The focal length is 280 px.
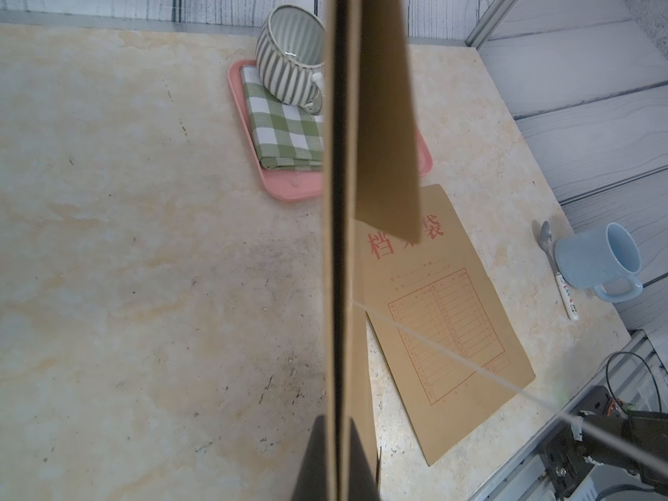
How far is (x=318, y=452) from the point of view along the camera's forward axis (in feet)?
0.236

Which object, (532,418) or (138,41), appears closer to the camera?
(138,41)

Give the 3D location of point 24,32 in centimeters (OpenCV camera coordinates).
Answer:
(-36.1, -23.7, 33.0)

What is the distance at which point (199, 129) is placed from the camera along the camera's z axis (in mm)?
369

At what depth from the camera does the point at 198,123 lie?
1.218 feet

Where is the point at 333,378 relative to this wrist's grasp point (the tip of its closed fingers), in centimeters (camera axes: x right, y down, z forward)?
(0.2, -2.3, -1.7)

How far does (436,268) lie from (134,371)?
1.327 ft

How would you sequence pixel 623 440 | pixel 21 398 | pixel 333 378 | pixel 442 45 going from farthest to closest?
pixel 442 45 → pixel 623 440 → pixel 21 398 → pixel 333 378

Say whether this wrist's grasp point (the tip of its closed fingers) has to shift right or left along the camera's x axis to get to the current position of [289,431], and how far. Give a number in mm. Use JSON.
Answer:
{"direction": "left", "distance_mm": 45}

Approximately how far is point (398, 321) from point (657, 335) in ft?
2.046

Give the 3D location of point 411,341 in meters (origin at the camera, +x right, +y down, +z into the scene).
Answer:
(0.106, 0.117, 0.380)

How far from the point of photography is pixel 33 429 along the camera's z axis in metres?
0.220

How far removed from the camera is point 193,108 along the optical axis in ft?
1.234

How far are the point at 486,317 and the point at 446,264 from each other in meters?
0.099

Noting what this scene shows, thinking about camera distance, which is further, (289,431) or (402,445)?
(402,445)

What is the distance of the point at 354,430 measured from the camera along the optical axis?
86 mm

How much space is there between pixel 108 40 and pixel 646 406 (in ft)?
3.360

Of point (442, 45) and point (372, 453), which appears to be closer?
point (372, 453)

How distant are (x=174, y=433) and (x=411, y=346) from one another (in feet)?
0.946

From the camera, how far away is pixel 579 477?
1.315 ft

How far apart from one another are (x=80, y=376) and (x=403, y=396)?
13.46 inches

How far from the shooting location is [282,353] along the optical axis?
31.5 cm

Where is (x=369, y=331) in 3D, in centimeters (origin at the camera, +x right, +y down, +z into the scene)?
(4.6, 10.1, 36.5)

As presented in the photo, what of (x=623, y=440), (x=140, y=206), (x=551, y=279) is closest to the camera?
(x=140, y=206)

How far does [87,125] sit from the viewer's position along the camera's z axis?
320mm

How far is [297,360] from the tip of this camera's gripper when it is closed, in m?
0.238

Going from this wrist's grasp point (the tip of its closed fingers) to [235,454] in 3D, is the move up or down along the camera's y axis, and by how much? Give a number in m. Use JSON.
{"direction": "down", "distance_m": 0.135}
